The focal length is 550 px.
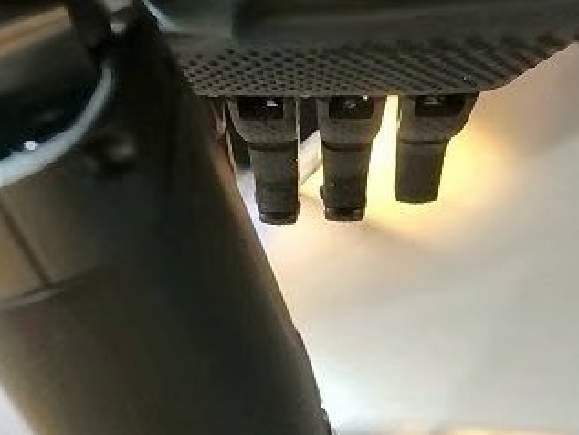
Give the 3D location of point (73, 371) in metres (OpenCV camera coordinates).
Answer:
(-0.025, 0.018, 0.062)

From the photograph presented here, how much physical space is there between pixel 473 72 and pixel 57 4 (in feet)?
0.176

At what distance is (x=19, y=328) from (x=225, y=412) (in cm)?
2.7

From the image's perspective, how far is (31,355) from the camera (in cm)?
6.2

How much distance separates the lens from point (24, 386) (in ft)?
0.216

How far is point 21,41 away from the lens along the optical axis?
52 millimetres

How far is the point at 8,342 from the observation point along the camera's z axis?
0.203ft

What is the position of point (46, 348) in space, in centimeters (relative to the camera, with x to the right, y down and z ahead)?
(-2.7, 1.5, 6.1)

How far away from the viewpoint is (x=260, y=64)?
7.9 cm

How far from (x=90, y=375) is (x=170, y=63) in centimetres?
3.6

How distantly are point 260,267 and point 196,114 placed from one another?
22 millimetres

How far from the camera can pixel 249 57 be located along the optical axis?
0.251 ft

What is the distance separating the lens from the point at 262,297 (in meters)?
0.074

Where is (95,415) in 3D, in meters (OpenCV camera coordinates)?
(-0.024, 0.024, 0.066)

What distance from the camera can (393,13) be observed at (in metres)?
0.062

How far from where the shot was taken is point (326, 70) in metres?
0.080

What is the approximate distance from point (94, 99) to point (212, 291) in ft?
0.077
